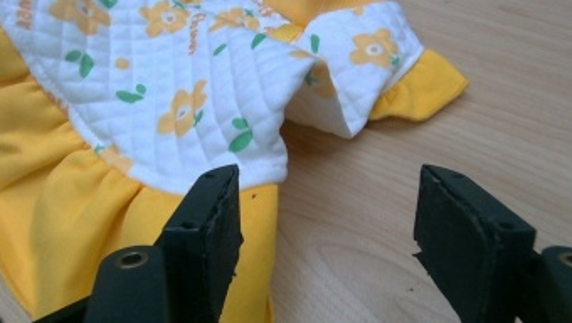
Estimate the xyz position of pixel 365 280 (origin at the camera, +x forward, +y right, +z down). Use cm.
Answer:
(14.8, 3.3, 4.9)

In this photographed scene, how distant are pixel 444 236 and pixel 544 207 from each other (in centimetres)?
10.5

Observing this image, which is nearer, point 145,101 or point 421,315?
point 421,315

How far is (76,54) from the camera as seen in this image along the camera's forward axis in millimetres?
185

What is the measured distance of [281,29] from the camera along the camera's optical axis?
0.825ft

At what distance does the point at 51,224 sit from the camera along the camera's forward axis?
14.6 cm

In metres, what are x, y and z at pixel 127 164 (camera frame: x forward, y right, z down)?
(0.161, -0.069, 0.001)

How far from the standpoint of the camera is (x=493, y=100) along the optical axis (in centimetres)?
20.0

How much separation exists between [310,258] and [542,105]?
0.494 feet

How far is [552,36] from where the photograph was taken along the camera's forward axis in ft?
0.742

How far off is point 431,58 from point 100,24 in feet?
0.603

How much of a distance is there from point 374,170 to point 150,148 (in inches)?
4.17

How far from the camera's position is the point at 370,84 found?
0.634ft

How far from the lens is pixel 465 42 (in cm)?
23.6

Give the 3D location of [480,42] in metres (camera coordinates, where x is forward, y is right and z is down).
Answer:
(0.233, 0.126, -0.077)

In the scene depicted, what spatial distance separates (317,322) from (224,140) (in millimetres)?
79

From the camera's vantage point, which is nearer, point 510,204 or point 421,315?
point 421,315

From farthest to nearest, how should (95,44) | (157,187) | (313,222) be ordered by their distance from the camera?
(95,44)
(313,222)
(157,187)

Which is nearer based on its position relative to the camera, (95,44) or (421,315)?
(421,315)

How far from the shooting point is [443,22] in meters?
0.252

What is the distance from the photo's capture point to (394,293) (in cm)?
14.3

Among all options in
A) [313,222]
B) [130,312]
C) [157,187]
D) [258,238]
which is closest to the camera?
[130,312]

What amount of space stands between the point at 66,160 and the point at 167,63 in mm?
66
